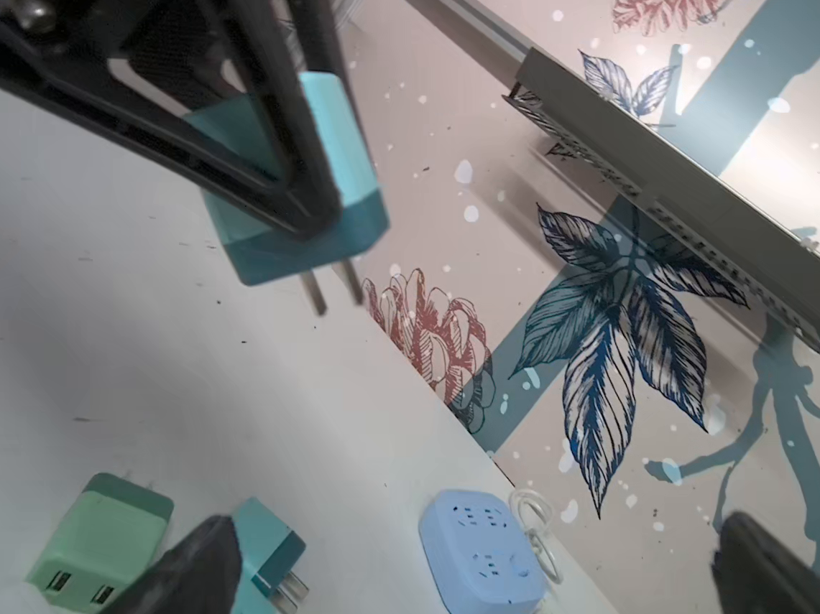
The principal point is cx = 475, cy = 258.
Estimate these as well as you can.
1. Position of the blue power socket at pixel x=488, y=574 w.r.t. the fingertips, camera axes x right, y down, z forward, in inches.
(0.3, 7.2, 11.3)
